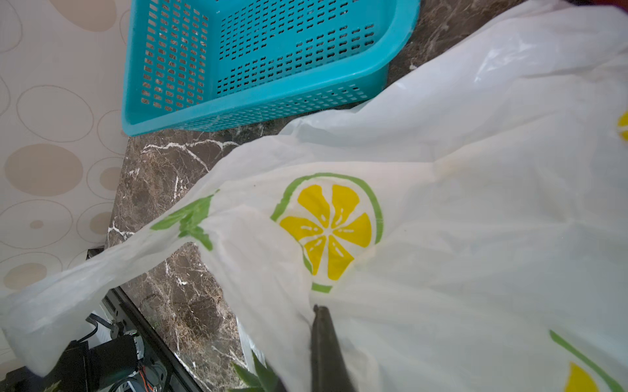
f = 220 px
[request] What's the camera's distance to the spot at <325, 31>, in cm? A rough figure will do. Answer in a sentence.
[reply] The depth of the spot at <325, 31> is 27 centimetres.
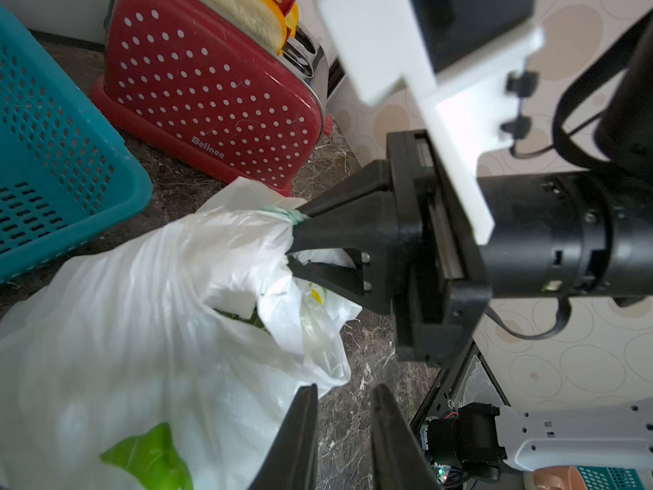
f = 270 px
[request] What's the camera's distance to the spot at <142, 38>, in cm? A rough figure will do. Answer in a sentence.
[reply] The depth of the spot at <142, 38> is 29 centimetres.
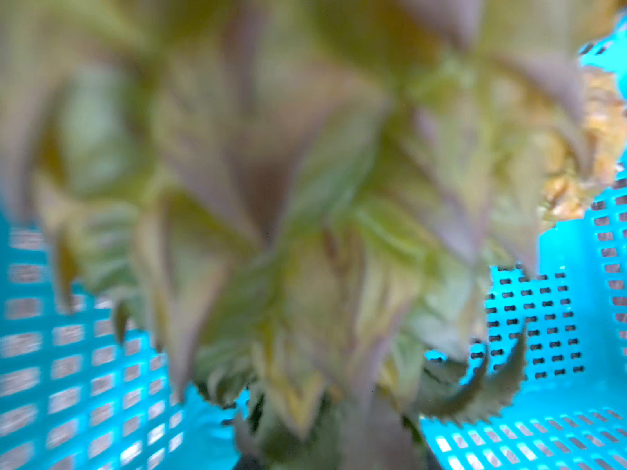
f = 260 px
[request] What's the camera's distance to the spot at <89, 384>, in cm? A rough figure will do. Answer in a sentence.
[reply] The depth of the spot at <89, 384> is 12 centimetres.
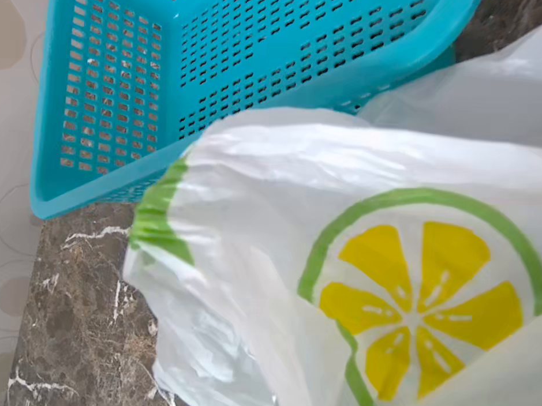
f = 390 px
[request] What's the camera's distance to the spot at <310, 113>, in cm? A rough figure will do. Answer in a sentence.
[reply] The depth of the spot at <310, 113> is 11 centimetres.
